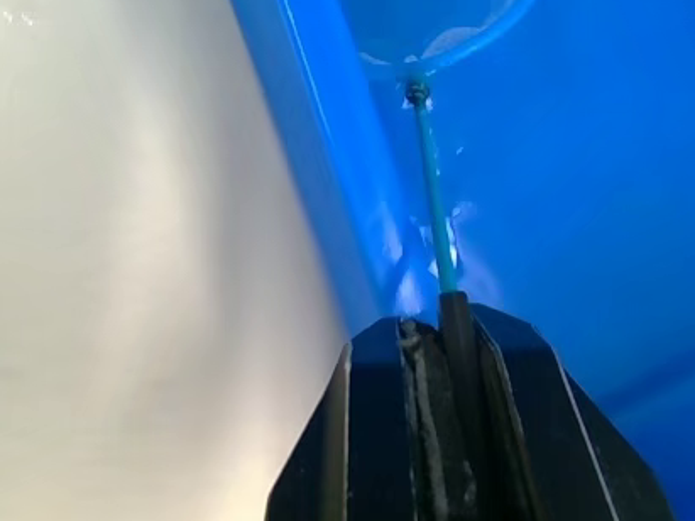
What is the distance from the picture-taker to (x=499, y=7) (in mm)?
170

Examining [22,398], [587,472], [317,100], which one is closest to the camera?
[587,472]

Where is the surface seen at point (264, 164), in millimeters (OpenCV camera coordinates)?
(-20, -23, 163)

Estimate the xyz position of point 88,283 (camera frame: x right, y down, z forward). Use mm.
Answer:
(-58, 5, 153)

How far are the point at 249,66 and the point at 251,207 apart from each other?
0.113 feet

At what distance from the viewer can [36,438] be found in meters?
0.15

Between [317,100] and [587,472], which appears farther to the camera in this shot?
[317,100]

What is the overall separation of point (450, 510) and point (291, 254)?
108 millimetres

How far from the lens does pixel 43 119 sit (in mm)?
154

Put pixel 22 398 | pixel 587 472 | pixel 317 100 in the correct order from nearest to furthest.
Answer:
1. pixel 587 472
2. pixel 317 100
3. pixel 22 398

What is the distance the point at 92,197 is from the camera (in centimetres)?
15.4

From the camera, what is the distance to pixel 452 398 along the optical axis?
0.07m

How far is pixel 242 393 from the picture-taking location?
158mm

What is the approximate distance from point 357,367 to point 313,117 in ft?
0.15

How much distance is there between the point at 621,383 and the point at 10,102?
0.17m

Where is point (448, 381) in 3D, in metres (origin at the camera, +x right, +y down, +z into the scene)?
(0.012, 0.014, 0.076)

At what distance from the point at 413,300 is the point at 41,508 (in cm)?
10.3

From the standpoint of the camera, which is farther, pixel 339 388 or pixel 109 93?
pixel 109 93

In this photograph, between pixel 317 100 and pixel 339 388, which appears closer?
pixel 339 388

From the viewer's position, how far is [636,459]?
6.2 cm

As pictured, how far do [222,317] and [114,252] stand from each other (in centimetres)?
2.8

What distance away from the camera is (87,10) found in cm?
15.7

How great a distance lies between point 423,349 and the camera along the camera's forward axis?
0.08 metres
